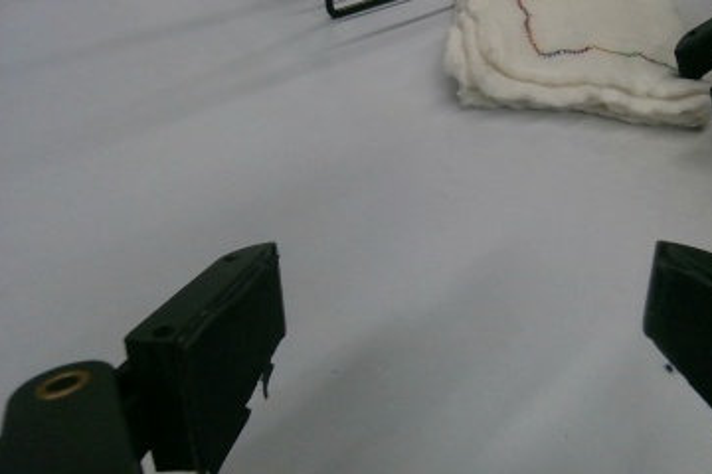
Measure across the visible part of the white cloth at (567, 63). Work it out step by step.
Actual size ≈ 12.1 cm
Opposite edges: (445, 63), (675, 63)
Size in pixels = 675 − 445 = 230 px
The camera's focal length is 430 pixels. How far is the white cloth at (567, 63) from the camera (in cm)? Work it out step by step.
Depth = focal length × actual size ÷ size in pixels = 430 × 12.1 ÷ 230 = 22.6 cm
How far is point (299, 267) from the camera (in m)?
0.152
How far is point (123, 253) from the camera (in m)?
0.148
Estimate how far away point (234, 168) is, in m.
0.175
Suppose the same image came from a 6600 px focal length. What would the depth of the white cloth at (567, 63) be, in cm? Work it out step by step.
Depth = focal length × actual size ÷ size in pixels = 6600 × 12.1 ÷ 230 = 347.2 cm
